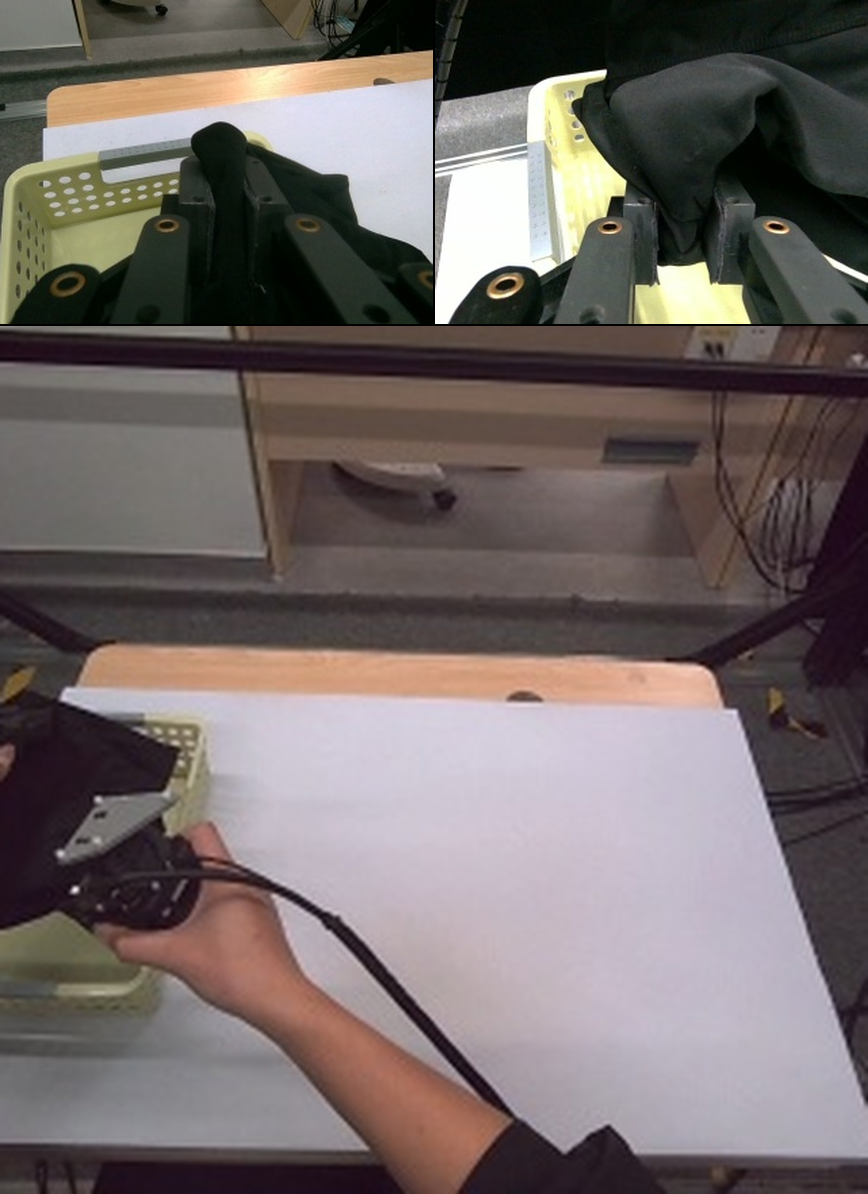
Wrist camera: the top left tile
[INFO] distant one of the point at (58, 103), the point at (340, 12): the point at (340, 12)
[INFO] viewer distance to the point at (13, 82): 116.1 cm
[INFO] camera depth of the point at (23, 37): 113.9 cm
